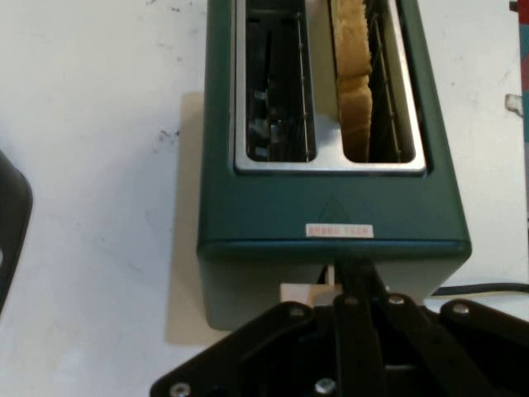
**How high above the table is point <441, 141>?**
about 15.5cm

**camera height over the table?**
about 35.8cm

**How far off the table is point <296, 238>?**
about 15.7cm

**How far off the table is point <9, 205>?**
about 3.1cm

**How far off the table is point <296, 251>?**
about 15.5cm

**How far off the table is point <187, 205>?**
about 0.0cm

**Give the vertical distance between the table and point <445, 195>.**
about 15.6cm

